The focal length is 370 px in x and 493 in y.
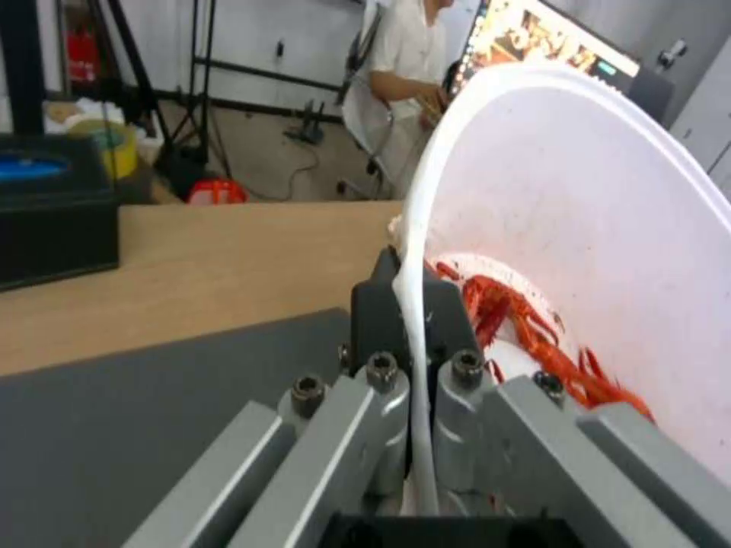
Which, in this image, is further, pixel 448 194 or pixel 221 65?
pixel 221 65

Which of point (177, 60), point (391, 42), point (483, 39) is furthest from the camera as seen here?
point (177, 60)

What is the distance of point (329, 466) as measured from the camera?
6.9cm

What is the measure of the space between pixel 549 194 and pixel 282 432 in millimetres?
187

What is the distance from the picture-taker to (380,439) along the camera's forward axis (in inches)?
3.55

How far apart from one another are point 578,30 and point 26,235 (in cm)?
162.8

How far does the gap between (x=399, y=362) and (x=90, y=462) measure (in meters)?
0.406

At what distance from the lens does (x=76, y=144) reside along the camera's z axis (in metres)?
0.510

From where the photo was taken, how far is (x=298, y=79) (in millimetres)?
3032

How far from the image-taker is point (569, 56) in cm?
137.4

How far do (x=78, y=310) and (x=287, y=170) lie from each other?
7.442 feet

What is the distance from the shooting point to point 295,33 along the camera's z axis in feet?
9.552

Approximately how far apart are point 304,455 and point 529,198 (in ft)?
0.609

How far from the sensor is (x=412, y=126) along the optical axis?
1953mm

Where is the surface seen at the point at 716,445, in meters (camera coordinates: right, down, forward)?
(0.173, 0.063, 0.178)

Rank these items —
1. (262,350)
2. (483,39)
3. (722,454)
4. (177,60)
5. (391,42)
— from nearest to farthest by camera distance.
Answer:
(722,454)
(262,350)
(483,39)
(391,42)
(177,60)

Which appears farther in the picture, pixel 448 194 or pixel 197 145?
pixel 197 145

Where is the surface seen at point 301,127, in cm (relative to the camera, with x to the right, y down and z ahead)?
(-52.6, -93.4, 315.3)

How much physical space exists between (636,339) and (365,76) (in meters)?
2.028

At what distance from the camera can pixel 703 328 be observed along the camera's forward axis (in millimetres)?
185

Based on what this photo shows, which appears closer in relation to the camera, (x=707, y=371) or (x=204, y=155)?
(x=707, y=371)

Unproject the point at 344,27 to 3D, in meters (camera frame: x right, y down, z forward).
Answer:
(-0.153, -1.549, 3.100)

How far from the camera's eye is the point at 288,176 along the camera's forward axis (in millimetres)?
2615
